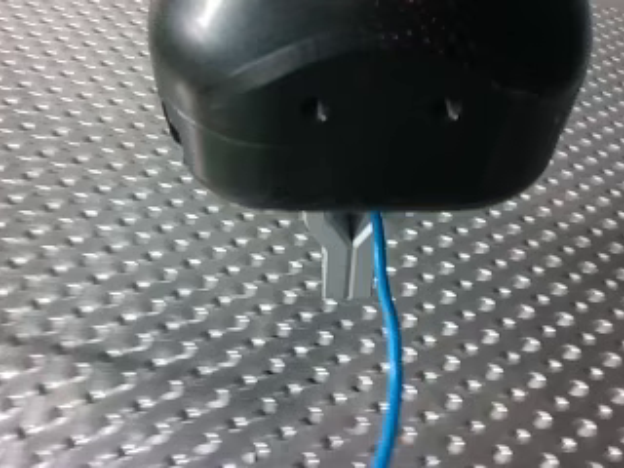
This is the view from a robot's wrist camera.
the spot at pixel (164, 250) camera distance (inches): 12.0
the table at (30, 244) compared to the spot at pixel (71, 153), nearer: table at (30, 244)
distance camera to the spot at pixel (80, 82) (inches): 15.5
depth reading for the spot at pixel (116, 178) (inches): 13.2
true distance the spot at pixel (476, 268) to the table at (30, 244) (inches): 9.1
the spot at pixel (476, 268) camera distance (inches): 12.6
the spot at pixel (160, 346) / the spot at pixel (71, 153) distance (inches): 5.7
